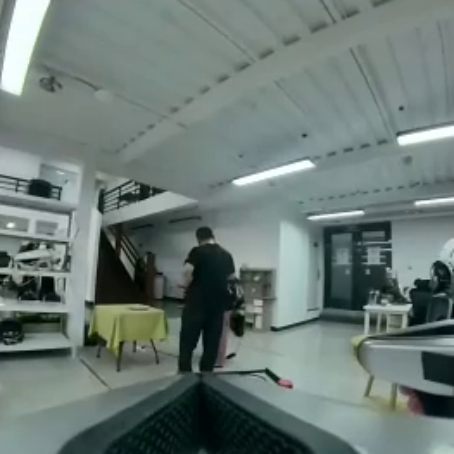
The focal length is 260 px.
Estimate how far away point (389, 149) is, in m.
2.89
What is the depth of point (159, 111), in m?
2.75
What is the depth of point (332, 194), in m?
5.06
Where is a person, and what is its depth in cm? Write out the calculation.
Pixel: (211, 302)
Edge pixels: (186, 298), (232, 302)
Apparent size = √((232 − 186)² + (302 − 298)²) = 46 px
Actual size ≈ 49.1 cm
Distance from the camera = focal length × actual size / apparent size = 260 × 49.1 / 46 = 277.5 cm
